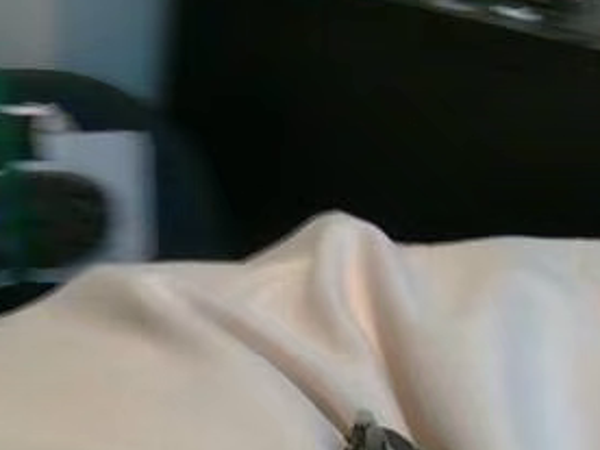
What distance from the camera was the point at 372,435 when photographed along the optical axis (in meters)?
0.097

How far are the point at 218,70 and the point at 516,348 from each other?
0.687 metres

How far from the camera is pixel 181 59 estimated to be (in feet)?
2.621

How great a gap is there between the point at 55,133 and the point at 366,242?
49.7cm

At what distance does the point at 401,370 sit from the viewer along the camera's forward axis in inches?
4.75

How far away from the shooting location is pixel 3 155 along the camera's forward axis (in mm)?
589

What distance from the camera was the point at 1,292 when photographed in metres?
0.608

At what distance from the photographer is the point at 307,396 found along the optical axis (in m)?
0.114

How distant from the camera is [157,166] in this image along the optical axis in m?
0.656

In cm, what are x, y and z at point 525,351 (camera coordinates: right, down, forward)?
(3.1, 1.8, 12.4)

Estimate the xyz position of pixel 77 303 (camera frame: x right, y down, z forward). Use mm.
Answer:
(-36, 13, 140)

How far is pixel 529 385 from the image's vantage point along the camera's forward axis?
0.117 meters

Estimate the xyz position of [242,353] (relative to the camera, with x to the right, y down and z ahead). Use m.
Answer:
(-0.008, 0.017, 0.117)

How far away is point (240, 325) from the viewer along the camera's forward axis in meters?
0.126

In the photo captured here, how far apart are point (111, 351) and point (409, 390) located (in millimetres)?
42

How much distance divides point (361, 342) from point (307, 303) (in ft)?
0.048
